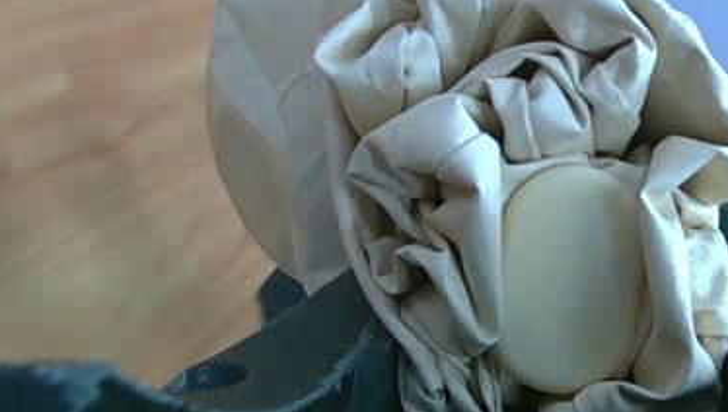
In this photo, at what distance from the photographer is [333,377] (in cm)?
7.7

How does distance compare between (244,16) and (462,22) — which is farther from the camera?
(244,16)

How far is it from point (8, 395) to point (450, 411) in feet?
0.220

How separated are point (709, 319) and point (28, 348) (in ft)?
1.349

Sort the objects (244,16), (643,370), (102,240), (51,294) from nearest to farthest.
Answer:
(643,370), (244,16), (51,294), (102,240)

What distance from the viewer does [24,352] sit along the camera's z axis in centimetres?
44.6

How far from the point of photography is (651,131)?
99 mm

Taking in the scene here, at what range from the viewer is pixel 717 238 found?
0.094 metres

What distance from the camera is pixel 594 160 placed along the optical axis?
9.5cm

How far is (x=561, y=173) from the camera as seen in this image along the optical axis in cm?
9.2

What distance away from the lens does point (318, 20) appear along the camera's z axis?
0.127 metres

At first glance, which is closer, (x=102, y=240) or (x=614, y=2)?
(x=614, y=2)

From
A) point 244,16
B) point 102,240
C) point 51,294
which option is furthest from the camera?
point 102,240

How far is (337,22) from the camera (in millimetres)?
112

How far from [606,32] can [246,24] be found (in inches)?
2.30

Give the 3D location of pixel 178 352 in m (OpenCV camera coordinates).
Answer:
(-0.097, 0.079, 0.506)

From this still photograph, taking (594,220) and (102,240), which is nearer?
(594,220)

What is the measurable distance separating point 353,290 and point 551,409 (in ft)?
0.088

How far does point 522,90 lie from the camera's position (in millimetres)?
95

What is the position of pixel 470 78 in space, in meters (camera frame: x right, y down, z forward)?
(0.013, -0.015, 0.099)

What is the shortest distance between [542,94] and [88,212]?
0.436 m

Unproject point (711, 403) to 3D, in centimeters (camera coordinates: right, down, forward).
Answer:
(3.4, 2.0, 8.0)

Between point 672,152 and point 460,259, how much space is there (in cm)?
2.8
